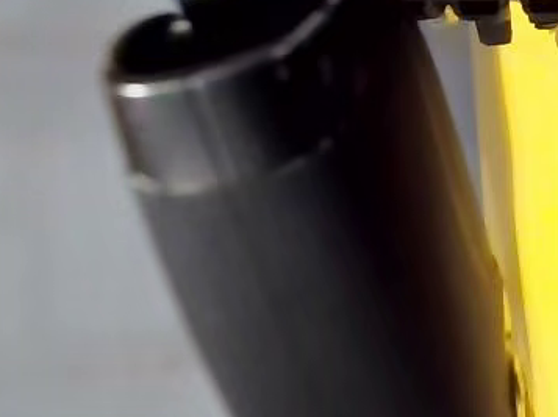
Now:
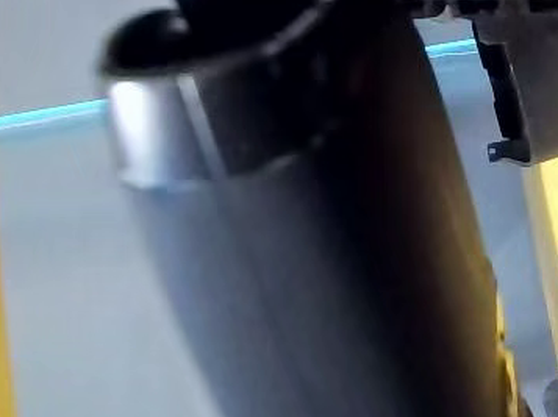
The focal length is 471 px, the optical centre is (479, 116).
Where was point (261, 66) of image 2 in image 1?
on the gripper
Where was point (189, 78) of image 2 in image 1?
on the gripper
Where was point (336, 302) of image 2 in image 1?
on the gripper
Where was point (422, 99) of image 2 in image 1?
on the gripper
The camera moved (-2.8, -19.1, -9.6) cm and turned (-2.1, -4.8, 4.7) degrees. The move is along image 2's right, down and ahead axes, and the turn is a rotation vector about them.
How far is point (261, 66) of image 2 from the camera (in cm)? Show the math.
Match in image 1: it moves with the camera, so can't triangulate
Estimated depth ≈ 4.2 cm
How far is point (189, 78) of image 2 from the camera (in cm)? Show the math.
Match in image 1: it moves with the camera, so can't triangulate
Estimated depth ≈ 4.0 cm
